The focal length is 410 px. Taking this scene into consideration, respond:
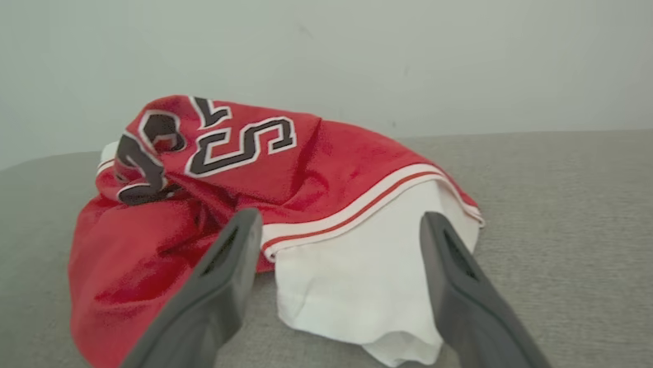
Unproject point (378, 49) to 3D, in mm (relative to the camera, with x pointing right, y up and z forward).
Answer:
(79, 207, 630)

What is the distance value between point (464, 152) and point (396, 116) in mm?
330

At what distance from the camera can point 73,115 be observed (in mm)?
869

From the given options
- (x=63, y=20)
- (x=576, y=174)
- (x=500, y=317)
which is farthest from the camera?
(x=63, y=20)

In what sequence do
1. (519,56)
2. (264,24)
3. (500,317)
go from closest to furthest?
(500,317) < (519,56) < (264,24)

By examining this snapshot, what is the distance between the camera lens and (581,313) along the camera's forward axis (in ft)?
0.623

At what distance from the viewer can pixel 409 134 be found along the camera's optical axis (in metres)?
0.683

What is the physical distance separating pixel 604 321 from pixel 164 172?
23.7 centimetres

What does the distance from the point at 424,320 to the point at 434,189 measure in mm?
78

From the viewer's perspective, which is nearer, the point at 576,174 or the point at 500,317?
the point at 500,317

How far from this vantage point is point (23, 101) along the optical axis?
888mm

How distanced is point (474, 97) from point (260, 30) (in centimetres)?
35.6

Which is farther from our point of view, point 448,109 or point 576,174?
point 448,109

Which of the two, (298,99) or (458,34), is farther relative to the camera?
(298,99)

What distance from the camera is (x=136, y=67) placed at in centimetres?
76.6

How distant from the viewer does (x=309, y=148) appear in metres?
0.252

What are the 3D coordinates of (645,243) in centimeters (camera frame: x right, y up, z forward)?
(18.1, -3.4, 22.0)

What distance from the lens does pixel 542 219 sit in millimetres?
254

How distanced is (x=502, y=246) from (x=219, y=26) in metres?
0.604

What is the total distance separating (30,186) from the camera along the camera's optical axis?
20.51 inches

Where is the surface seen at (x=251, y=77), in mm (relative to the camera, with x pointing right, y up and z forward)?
(-131, 184, 713)

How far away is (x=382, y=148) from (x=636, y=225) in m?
0.160

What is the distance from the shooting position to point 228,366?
20.7 centimetres
